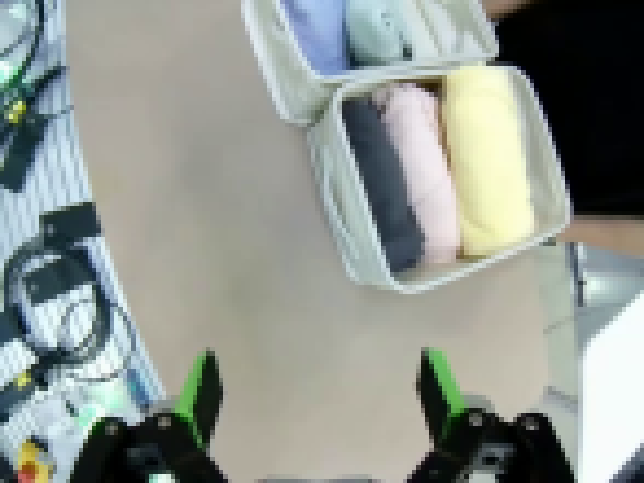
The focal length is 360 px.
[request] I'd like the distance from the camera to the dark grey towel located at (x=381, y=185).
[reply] About 40 cm.
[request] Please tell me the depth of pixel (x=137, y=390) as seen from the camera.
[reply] About 55 cm.
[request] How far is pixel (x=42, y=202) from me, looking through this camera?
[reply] About 51 cm.
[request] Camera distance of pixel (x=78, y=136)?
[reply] About 40 cm.
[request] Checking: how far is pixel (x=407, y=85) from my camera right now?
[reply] About 39 cm.
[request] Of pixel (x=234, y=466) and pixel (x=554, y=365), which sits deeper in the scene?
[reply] Pixel (x=554, y=365).
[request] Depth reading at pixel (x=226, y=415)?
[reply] About 45 cm.
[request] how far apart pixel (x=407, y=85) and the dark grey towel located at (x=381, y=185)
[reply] About 13 cm.
